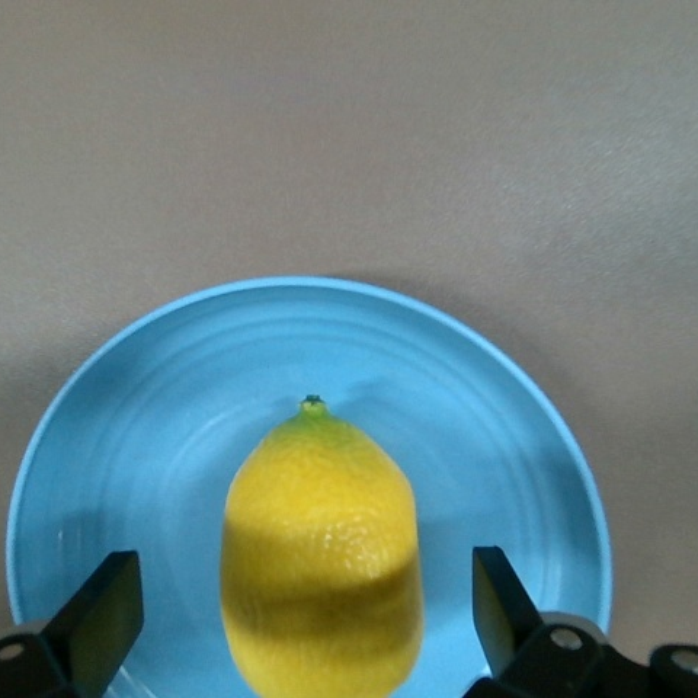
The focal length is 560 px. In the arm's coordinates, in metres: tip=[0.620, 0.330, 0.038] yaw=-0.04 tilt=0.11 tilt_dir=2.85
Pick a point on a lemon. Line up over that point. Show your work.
Lemon: at (320, 560)
Spot straight below the gripper: (308, 556)
Error right in the image ≈ 0.007 m
Error up in the image ≈ 0.009 m
Image right, in the arm's axes = (cos(yaw), sin(yaw)) = (cos(-0.04), sin(-0.04)) = (0.999, -0.040)
Image up, in the arm's axes = (-sin(yaw), cos(yaw)) = (0.040, 0.999)
Move = error right × image right + error up × image up = 0.007 × (0.999, -0.040) + 0.009 × (0.040, 0.999) = (0.007, 0.009) m
Target = tip + move = (0.620, 0.330) + (0.007, 0.009) = (0.627, 0.339) m
Length of the move = √(0.007² + 0.009²) = 0.011 m
Lined up already (within 0.02 m)? 0.011 < 0.02, so yes
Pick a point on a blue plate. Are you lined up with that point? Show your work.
Blue plate: at (138, 435)
Spot straight below the gripper: (308, 556)
Error right in the image ≈ -0.063 m
Error up in the image ≈ 0.028 m
Image right, in the arm's axes = (cos(yaw), sin(yaw)) = (cos(-0.04), sin(-0.04)) = (0.999, -0.040)
Image up, in the arm's axes = (-sin(yaw), cos(yaw)) = (0.040, 0.999)
Move = error right × image right + error up × image up = -0.063 × (0.999, -0.040) + 0.028 × (0.040, 0.999) = (-0.062, 0.030) m
Target = tip + move = (0.620, 0.330) + (-0.062, 0.030) = (0.558, 0.360) m
Length of the move = √((-0.062)² + 0.030²) = 0.069 m
Lined up (within 0.02 m)? 0.069 ≥ 0.02, so no
